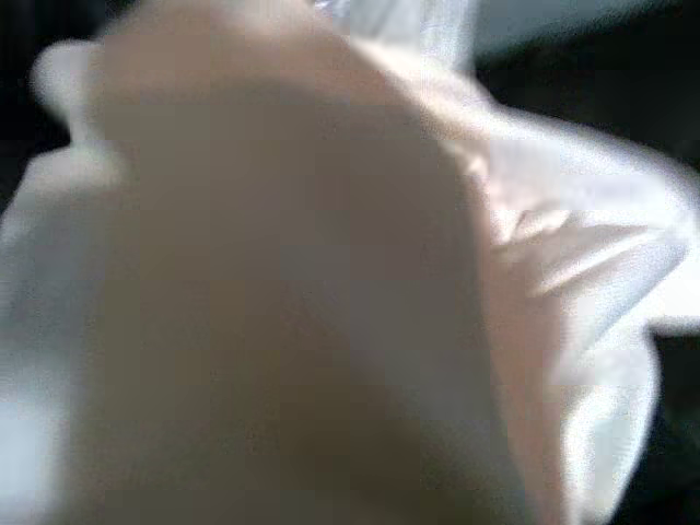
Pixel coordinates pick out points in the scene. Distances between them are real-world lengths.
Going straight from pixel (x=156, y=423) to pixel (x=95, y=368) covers 2 centimetres.
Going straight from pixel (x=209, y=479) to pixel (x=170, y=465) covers 1 centimetre.
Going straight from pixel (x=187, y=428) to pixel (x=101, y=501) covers 2 centimetres.
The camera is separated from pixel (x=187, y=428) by 9 centimetres.
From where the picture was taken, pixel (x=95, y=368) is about 10 centimetres away.
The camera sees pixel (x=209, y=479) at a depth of 9 centimetres.
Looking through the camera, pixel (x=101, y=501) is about 9 centimetres away.
